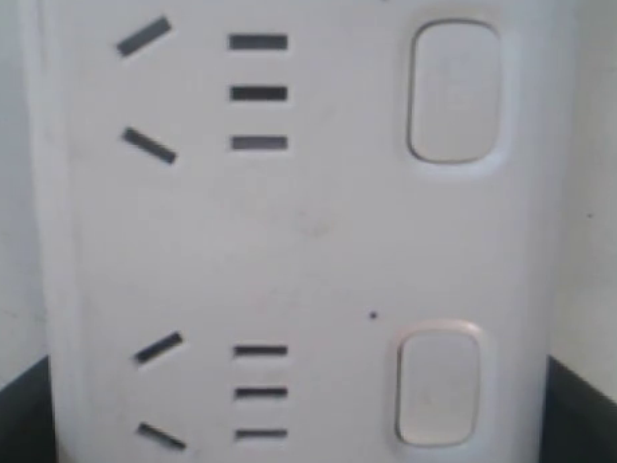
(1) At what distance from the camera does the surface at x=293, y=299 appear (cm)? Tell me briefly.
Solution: Close to 7.4 cm.
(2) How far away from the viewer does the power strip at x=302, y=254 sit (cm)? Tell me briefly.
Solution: 7.2 cm or so.
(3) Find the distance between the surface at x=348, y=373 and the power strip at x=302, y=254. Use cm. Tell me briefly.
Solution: It's about 1.6 cm.
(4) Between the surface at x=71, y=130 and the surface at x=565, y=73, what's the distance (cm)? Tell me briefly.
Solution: Just about 5.1 cm.
